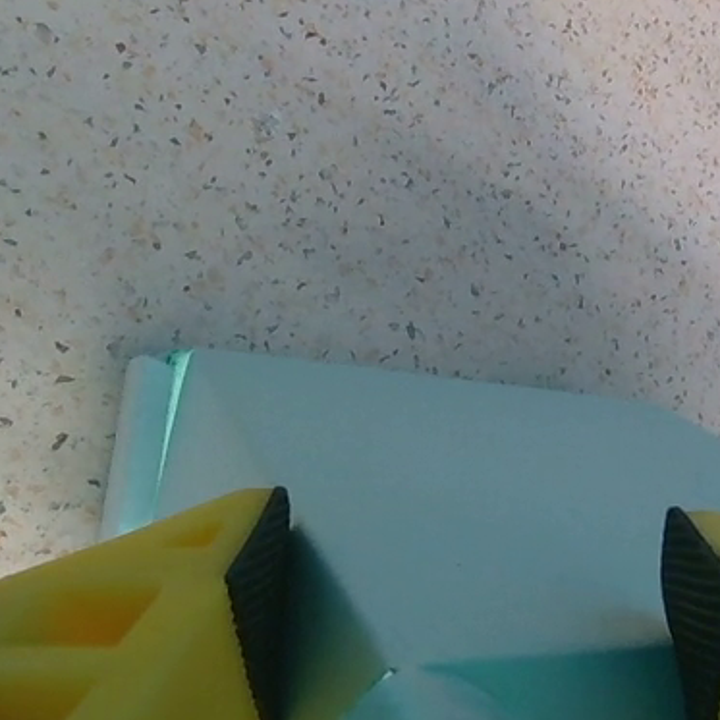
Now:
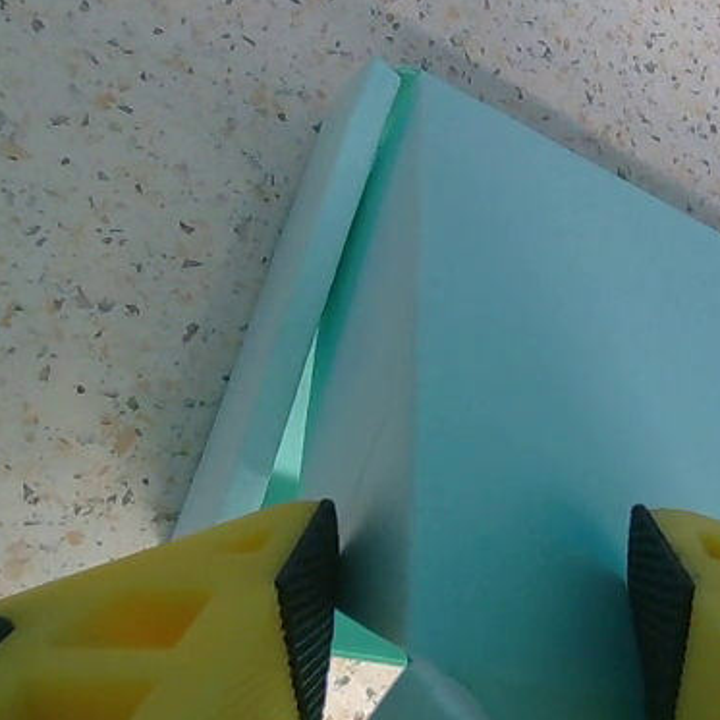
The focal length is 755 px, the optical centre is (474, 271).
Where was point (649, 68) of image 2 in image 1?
[505, 194]
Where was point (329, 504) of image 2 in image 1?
on the gripper
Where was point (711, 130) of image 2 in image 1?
[561, 248]
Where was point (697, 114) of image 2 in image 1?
[548, 235]
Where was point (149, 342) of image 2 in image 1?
[20, 451]
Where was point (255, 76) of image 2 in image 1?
[134, 210]
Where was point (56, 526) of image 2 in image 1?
out of view
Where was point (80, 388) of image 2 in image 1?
out of view
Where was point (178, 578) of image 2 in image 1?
on the gripper
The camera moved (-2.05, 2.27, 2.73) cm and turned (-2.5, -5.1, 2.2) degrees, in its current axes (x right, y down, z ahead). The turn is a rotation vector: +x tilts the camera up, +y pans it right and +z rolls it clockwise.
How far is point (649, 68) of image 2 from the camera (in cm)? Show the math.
Match in image 1: (505, 194)
Lens distortion: small
Without the rotation = (505, 194) rotated by (2.5, 5.1, -2.2) degrees = (569, 157)
Parallax in y = 157 - 68 = 89 px
Pixels from centre = 157 - 271 = -114 px
Depth = (focal length · move down - pixels from centre · move ahead) / parallax = (755 · 2.27 - (-114) · 2.73) / 89 = (1713.85 - (-311.22)) / 89 = 2025.07 / 89 = 22.8 cm
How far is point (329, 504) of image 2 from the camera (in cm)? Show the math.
Match in image 1: it moves with the camera, so can't triangulate
Estimated depth ≈ 9.0 cm
